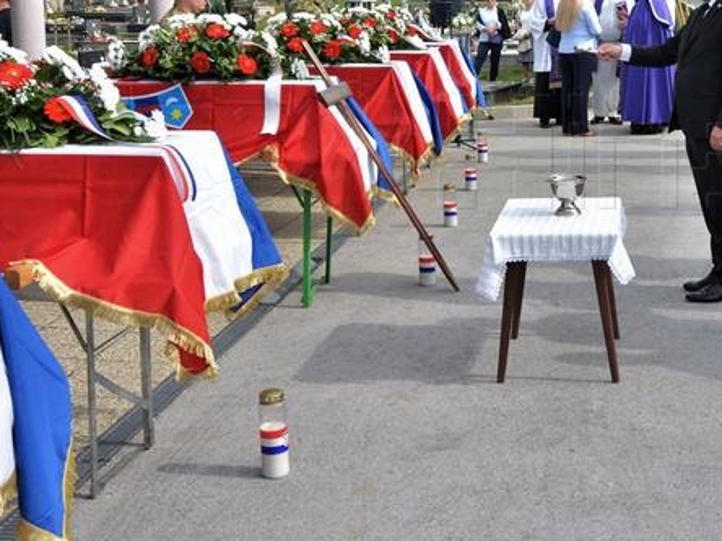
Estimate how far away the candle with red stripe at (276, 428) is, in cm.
435.2
